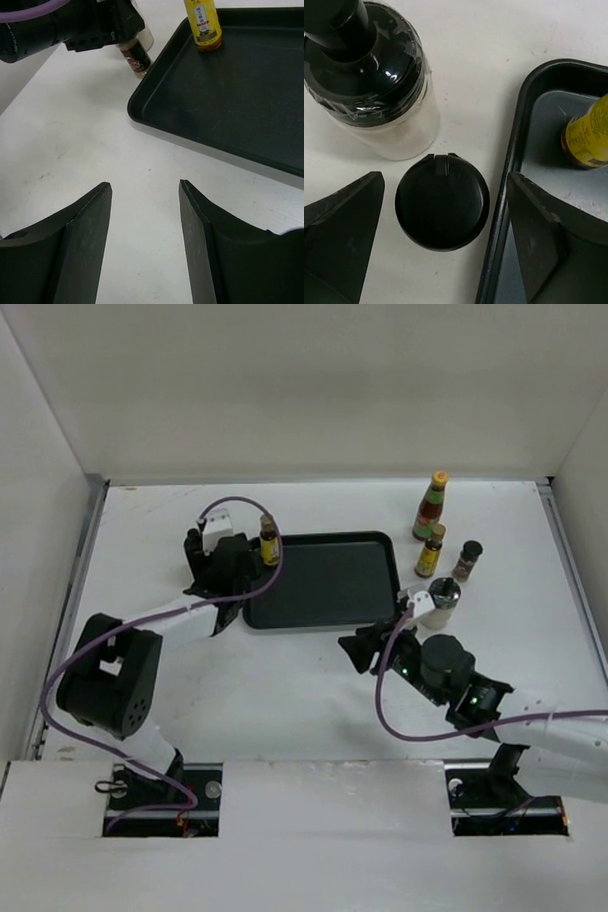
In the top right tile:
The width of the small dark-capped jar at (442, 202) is 4 cm.
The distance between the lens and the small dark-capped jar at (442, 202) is 13 cm.
